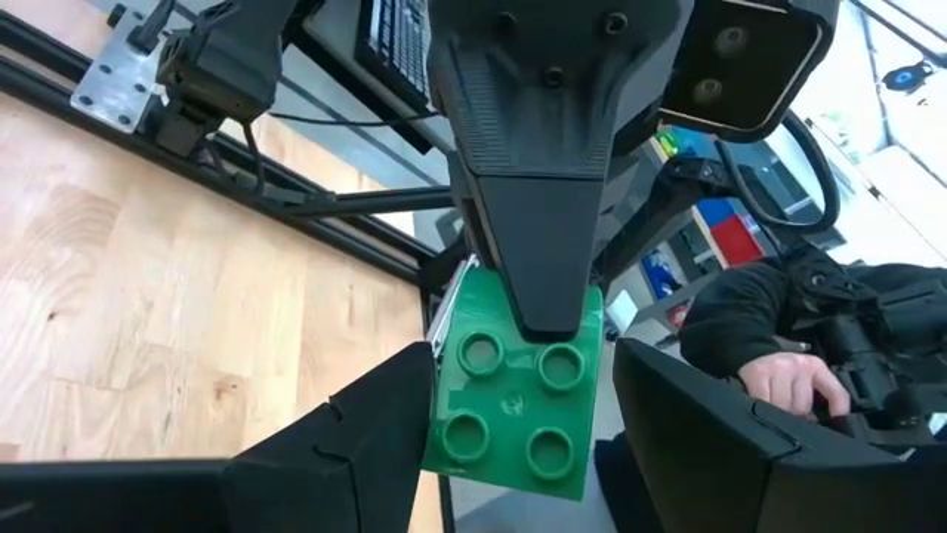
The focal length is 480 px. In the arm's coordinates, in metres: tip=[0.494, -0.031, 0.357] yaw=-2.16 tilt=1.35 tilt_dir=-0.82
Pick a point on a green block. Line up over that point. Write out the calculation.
Green block: pixel (514, 401)
Where the gripper would land: (521, 354)
Gap right in the picture ~ -0.004 m
Gap up in the picture ~ -0.014 m
Picture right, in the arm's axes = (cos(yaw), sin(yaw)) = (cos(-2.16), sin(-2.16)) = (-0.556, -0.831)
Picture up, in the arm's axes = (-sin(yaw), cos(yaw)) = (0.831, -0.556)
Move = gap right * picture right + gap up * picture up = -0.004 * (-0.556, -0.831) + (-0.014) * (0.831, -0.556) = (-0.009, 0.011) m
Target = tip + move = (0.494, -0.031) + (-0.009, 0.011) = (0.485, -0.020) m
Distance to move = sqrt((-0.009)**2 + 0.011**2) = 0.014 m
Lined up before the move (within 0.02 m)? 0.014 < 0.02, so yes
